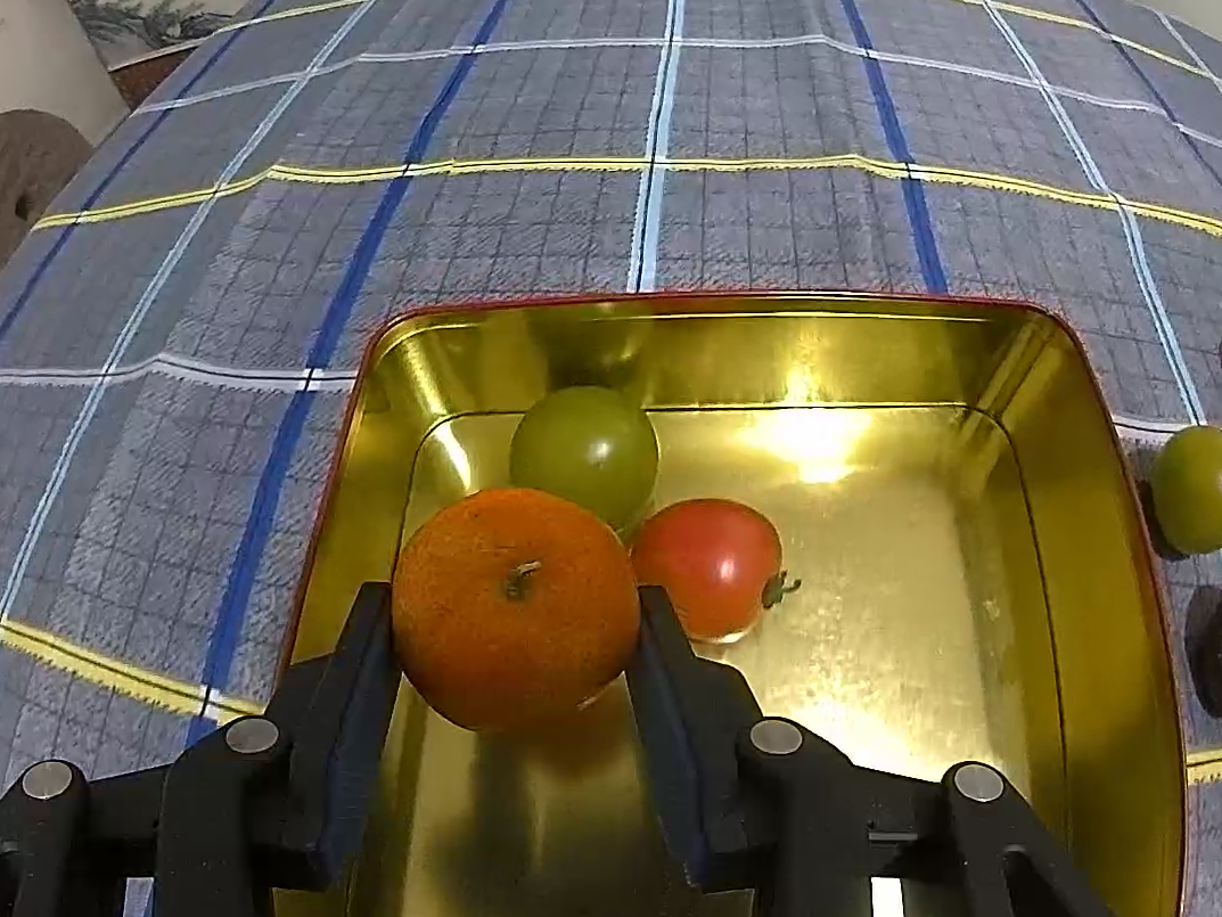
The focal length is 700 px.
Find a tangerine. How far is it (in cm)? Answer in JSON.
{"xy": [516, 597], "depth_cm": 9.6}
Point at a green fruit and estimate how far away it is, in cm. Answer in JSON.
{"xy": [585, 448], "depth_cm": 15.6}
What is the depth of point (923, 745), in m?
0.131
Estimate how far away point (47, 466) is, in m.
0.229
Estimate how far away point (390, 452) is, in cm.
16.6
